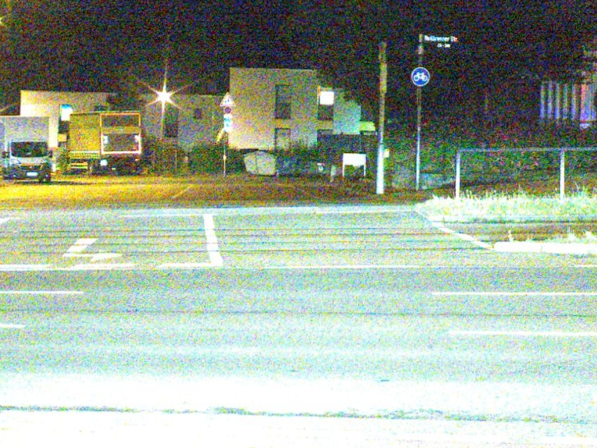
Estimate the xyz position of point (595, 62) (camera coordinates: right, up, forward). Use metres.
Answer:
(7.36, 3.96, 59.17)

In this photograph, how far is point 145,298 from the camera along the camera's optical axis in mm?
20036

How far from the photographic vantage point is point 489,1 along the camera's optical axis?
58.1 meters

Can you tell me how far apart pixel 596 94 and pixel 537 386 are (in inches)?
2015

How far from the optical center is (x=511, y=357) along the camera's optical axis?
15.7 metres

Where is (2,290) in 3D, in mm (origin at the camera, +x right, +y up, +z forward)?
(-2525, -565, 20550)

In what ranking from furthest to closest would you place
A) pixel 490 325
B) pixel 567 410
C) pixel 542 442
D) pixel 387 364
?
pixel 490 325
pixel 387 364
pixel 567 410
pixel 542 442

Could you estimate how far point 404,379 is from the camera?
14.4 m

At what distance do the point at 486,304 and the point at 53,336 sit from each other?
423cm

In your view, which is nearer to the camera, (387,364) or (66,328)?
(387,364)

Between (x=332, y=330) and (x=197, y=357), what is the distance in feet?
6.78

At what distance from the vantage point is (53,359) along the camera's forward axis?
49.9 ft

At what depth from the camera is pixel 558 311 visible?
19.0 m

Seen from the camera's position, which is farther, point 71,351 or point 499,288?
point 499,288

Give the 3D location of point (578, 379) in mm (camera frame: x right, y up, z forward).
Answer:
(1685, -934, 14462)

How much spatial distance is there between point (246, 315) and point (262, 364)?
3514 millimetres

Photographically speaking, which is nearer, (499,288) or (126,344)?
(126,344)

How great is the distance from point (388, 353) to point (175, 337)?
1693 mm

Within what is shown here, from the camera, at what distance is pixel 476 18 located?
190ft

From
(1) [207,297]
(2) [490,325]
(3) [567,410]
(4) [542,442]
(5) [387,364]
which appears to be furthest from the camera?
(1) [207,297]

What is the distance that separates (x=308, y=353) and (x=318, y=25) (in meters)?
62.7

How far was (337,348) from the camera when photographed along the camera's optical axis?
16.1 m

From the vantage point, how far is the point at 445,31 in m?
58.6
